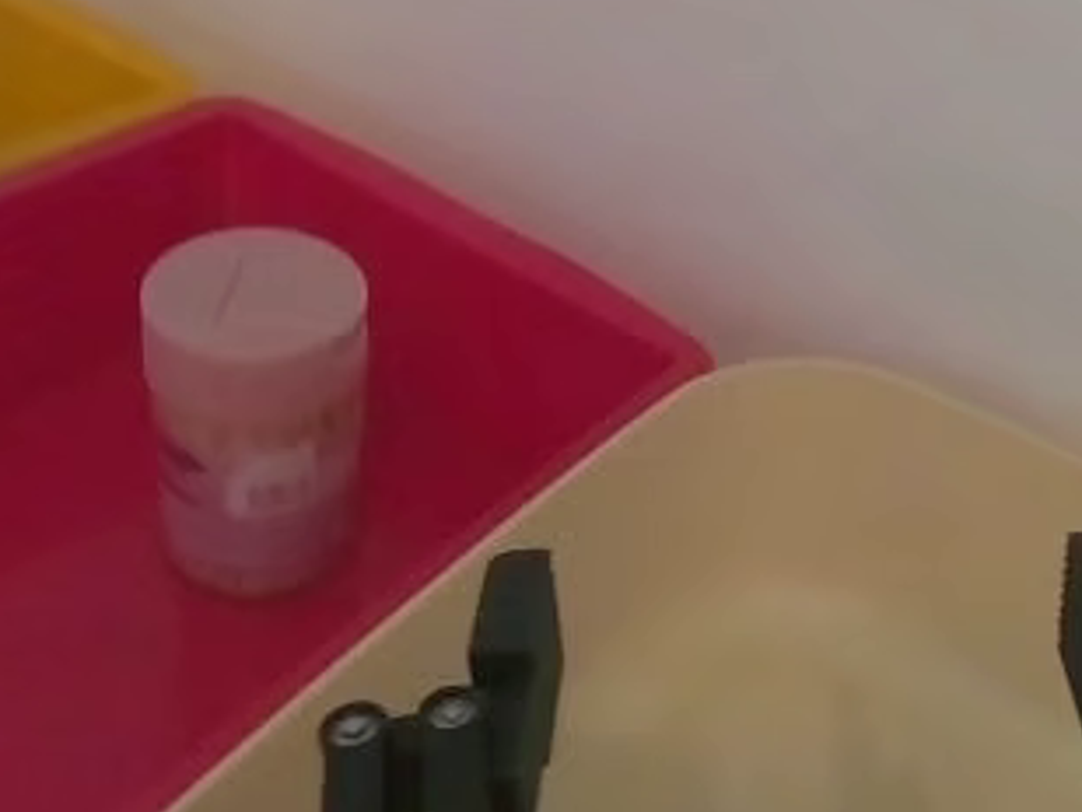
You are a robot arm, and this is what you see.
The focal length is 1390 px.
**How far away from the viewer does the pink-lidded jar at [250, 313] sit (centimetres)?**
The distance from the camera to the pink-lidded jar at [250, 313] is 30.9 cm.

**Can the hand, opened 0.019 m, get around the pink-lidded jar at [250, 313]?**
no

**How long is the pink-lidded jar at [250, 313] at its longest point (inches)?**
In the real world, the longest dimension of the pink-lidded jar at [250, 313] is about 3.5 in.

